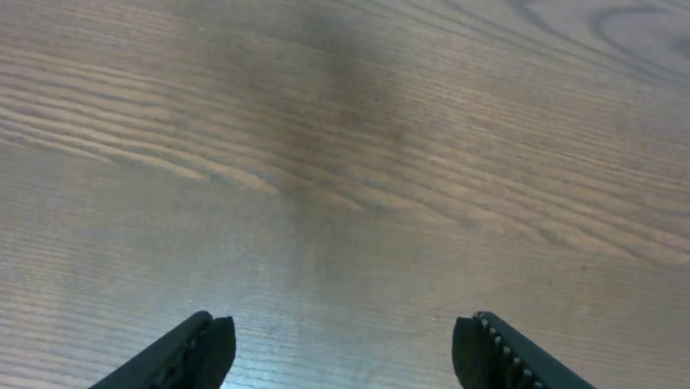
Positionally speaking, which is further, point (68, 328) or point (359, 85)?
point (359, 85)

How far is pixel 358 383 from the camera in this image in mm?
327

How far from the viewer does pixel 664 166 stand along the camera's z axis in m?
0.412

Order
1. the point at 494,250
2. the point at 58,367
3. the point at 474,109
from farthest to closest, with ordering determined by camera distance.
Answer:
1. the point at 474,109
2. the point at 494,250
3. the point at 58,367

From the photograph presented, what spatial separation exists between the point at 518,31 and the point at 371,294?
0.306 meters

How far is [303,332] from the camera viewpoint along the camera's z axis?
12.89 inches

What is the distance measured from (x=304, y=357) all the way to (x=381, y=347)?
0.064 metres

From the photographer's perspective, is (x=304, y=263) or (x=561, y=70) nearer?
(x=304, y=263)

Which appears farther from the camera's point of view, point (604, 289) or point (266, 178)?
point (604, 289)

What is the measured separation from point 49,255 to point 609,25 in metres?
0.578

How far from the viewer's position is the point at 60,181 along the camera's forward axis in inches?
12.61

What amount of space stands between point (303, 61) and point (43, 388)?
32.8cm

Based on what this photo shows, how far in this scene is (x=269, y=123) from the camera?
1.168 feet

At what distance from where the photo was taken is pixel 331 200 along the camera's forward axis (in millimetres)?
351

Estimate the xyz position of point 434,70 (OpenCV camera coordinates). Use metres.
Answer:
(0.086, -0.120, 0.392)

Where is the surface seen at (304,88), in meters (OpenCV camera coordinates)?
(-0.037, -0.096, 0.367)

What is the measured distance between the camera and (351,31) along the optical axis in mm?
386

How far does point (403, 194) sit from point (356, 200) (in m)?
0.042

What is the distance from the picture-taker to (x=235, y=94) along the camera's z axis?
356 mm

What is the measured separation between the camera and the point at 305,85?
36.8 cm

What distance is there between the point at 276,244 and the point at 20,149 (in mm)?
217

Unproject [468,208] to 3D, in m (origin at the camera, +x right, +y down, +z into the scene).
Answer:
(0.112, 0.012, 0.370)

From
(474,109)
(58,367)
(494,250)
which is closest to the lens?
(58,367)
